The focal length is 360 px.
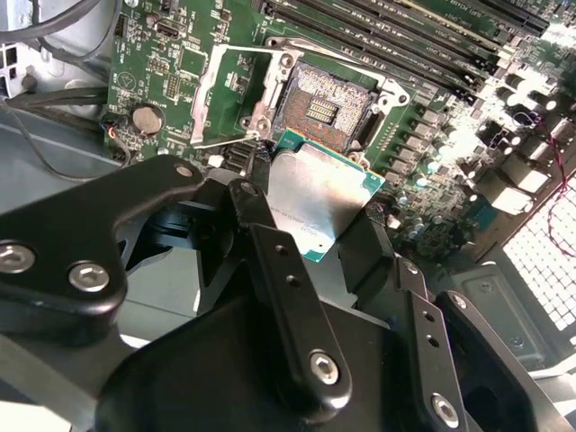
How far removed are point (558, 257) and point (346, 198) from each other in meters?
0.171

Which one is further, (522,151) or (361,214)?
(522,151)

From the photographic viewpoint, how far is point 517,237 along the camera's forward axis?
0.847ft

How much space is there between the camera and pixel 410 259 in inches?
12.31

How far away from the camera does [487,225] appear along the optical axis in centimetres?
28.6

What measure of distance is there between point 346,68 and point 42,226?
0.680ft

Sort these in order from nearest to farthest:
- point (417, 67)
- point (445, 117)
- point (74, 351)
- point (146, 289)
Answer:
point (74, 351)
point (146, 289)
point (417, 67)
point (445, 117)

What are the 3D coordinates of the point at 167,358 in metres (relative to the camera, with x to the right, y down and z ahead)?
(-0.020, 0.025, 0.060)

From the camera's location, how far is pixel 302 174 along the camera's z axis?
142mm

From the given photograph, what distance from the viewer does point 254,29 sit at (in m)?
0.219

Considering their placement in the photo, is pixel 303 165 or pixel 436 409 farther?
pixel 303 165

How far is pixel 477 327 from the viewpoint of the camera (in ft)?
0.337

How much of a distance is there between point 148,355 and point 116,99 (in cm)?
23.6

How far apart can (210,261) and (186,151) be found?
0.180 metres

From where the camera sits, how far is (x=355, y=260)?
13.9 cm

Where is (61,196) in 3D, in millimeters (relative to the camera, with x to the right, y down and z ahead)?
(-49, -4, 76)

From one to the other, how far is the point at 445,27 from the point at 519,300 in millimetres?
184

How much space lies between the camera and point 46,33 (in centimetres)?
16.6

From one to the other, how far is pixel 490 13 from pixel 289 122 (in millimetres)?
137

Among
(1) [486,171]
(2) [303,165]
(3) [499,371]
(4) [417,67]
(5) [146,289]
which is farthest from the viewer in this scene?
(1) [486,171]

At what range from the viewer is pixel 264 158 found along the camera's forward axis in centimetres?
13.9

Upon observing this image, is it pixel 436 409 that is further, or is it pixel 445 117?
pixel 445 117

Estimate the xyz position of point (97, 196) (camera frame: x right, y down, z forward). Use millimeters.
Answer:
(-43, -4, 81)
